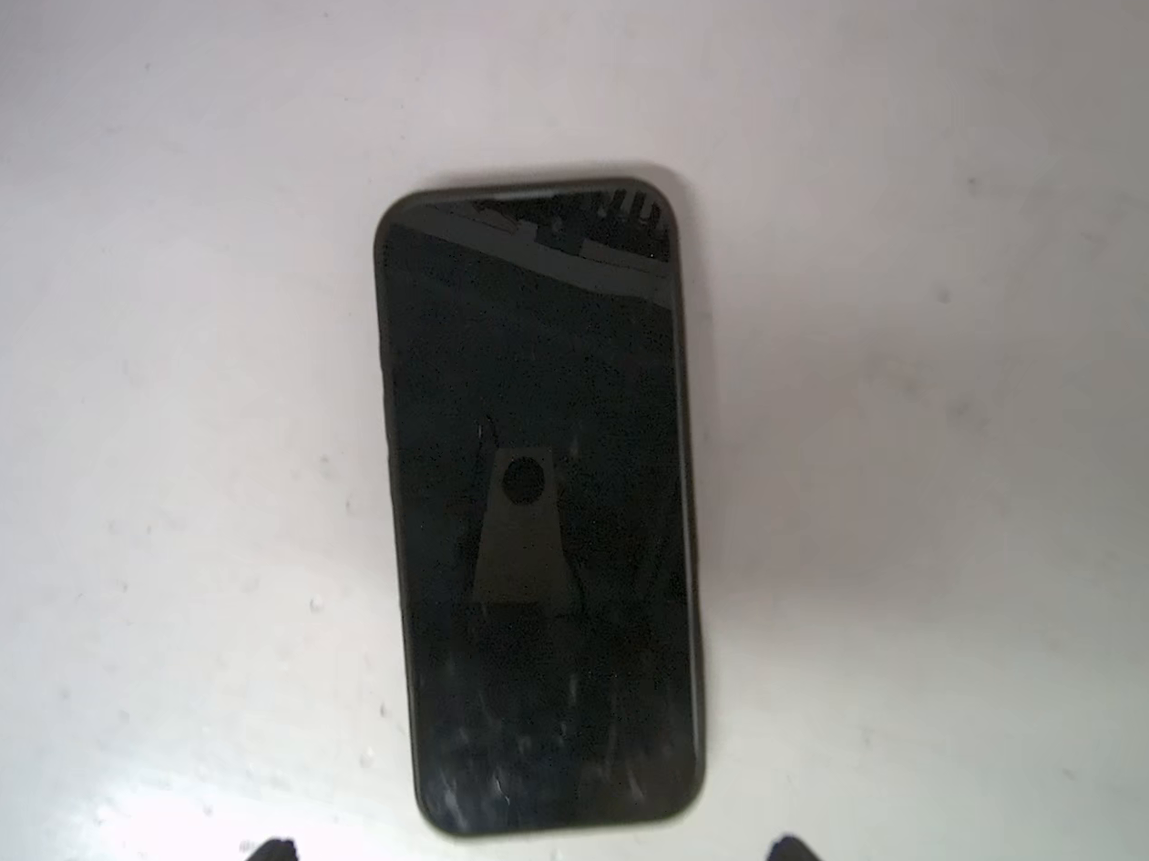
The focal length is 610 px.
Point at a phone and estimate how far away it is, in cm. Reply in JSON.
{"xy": [528, 282], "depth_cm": 14.8}
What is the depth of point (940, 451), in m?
0.163
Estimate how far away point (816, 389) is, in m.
0.161
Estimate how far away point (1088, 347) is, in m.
0.163
